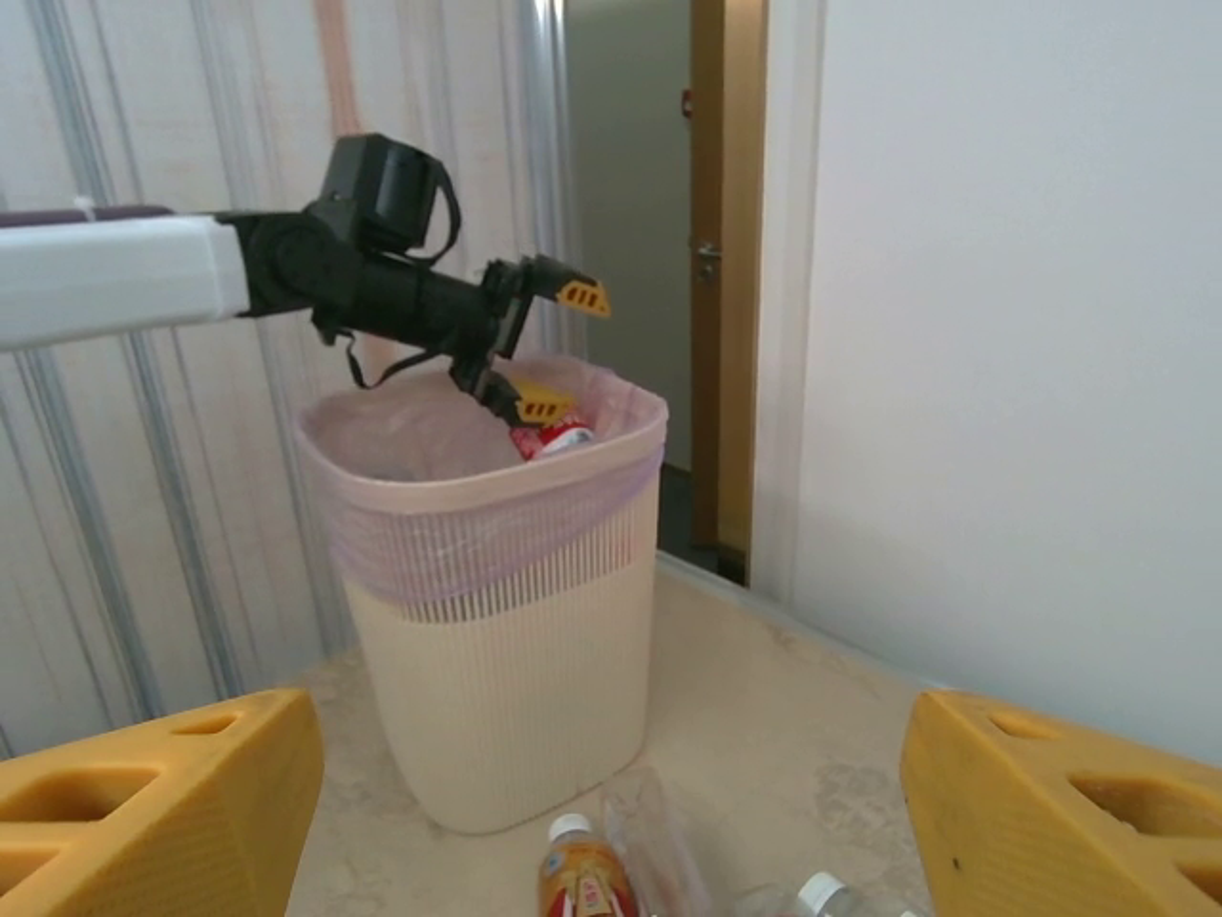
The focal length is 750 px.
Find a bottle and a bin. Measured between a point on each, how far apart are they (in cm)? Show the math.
Bottle: at (583, 879), depth ≈ 46.0 cm
Bin: at (499, 574), depth ≈ 46.4 cm
Offset in the image plane ≈ 19.5 cm
Depth offset = 46.4 − 46.0 = 0.4 cm
Straight-line distance = √(offset in the image plane² + depth offset²) = √(19.5² + 0.4²) = 19.5 cm
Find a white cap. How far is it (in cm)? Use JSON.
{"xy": [569, 822], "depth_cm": 52.2}
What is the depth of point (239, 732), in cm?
7.8
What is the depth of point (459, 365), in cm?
55.0
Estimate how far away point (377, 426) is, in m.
0.62
